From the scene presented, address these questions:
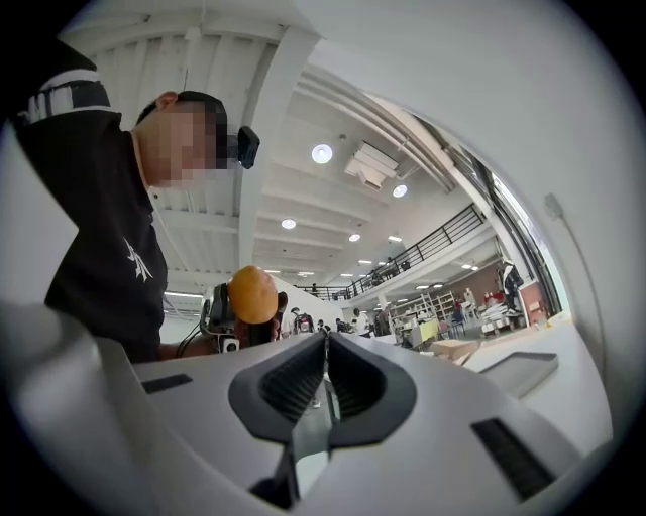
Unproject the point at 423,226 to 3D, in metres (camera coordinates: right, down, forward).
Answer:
(3.494, -1.028, 4.829)

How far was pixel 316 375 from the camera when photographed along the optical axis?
8.8 cm

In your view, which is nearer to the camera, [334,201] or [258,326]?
[258,326]

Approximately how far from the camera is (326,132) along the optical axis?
3.014 metres

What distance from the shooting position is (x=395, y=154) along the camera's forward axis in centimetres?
362.0

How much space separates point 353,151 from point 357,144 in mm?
212

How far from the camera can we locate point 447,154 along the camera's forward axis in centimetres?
295.5

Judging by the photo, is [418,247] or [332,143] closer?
[332,143]

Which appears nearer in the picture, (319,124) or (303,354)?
(303,354)

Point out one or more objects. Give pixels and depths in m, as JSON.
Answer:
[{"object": "food", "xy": [251, 294], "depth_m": 0.199}]

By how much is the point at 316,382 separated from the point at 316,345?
0.028 metres

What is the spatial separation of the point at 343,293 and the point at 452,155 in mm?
6551

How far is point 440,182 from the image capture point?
3.843 meters

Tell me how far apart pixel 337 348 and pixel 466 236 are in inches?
220.04

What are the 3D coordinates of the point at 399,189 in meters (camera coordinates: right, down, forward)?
(2.450, -2.161, 4.533)

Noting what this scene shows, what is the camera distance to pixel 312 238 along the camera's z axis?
19.241ft

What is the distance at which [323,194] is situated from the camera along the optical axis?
4.433 meters

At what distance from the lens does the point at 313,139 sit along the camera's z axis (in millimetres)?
3121
